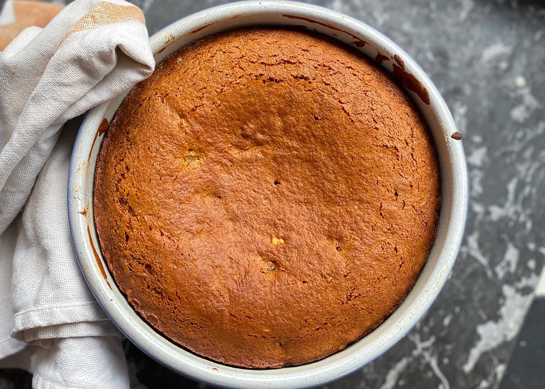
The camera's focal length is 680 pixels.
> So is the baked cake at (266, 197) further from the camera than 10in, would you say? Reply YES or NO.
YES
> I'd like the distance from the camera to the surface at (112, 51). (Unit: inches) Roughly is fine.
15in
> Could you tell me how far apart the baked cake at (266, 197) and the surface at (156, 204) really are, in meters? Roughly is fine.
0.06m
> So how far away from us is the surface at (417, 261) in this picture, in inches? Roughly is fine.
16in
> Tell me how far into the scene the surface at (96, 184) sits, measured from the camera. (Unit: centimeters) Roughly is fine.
40cm
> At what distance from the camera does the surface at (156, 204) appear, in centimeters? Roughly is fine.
39cm
